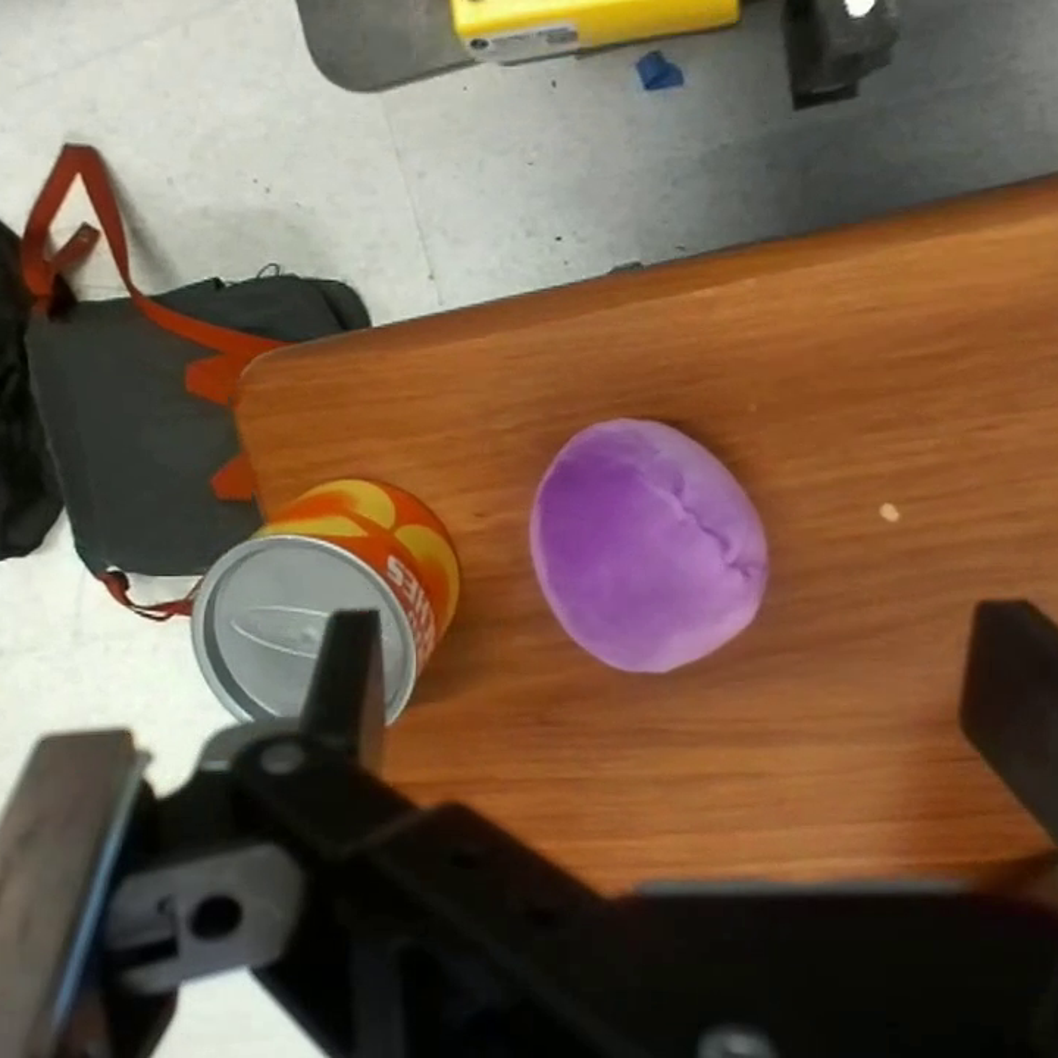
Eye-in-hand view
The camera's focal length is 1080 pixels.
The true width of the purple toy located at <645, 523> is 6cm.
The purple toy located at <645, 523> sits 26cm from the camera.
